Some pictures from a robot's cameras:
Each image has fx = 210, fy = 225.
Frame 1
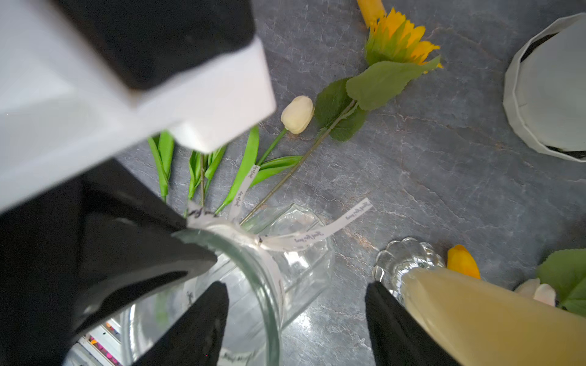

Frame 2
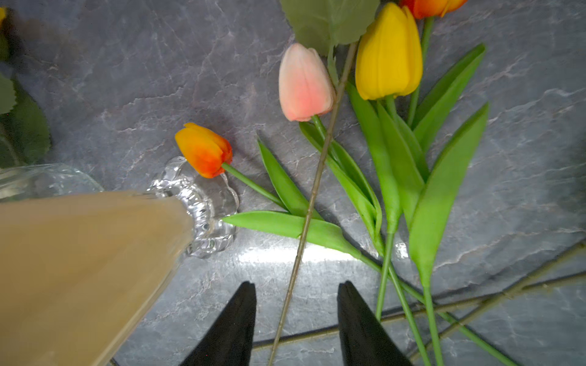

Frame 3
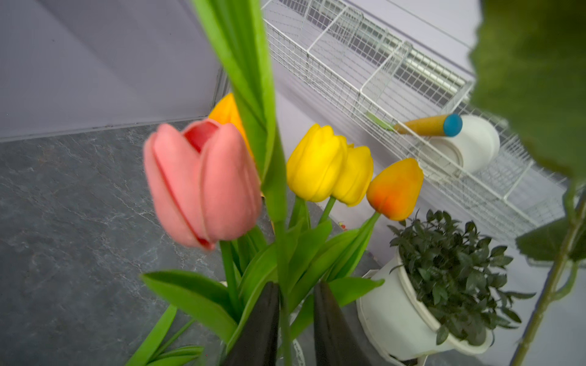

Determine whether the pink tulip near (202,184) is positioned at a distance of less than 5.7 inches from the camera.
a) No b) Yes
b
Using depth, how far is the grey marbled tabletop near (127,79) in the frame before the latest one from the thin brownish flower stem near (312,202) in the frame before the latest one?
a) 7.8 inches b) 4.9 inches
a
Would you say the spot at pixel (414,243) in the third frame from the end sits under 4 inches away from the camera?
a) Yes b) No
b
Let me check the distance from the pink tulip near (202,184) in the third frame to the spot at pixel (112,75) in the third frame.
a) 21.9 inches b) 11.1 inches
a
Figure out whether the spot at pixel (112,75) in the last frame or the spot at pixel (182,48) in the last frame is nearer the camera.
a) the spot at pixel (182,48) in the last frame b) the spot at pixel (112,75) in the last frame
b
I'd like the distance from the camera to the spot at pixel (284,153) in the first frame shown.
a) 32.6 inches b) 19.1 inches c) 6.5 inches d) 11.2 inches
d
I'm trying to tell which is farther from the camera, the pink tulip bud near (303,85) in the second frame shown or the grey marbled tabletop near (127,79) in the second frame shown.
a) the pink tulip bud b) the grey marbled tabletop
b
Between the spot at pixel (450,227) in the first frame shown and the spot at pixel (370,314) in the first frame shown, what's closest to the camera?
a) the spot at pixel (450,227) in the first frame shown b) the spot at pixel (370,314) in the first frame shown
b
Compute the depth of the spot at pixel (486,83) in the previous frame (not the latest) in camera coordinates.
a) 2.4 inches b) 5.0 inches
b
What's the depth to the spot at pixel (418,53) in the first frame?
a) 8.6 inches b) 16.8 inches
a
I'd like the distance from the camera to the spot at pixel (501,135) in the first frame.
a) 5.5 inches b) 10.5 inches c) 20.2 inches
b
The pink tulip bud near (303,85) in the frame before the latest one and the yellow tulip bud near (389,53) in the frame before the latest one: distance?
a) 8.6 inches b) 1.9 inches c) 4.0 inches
b
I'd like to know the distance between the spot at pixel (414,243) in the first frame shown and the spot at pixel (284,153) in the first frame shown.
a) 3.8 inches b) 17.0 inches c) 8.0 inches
c
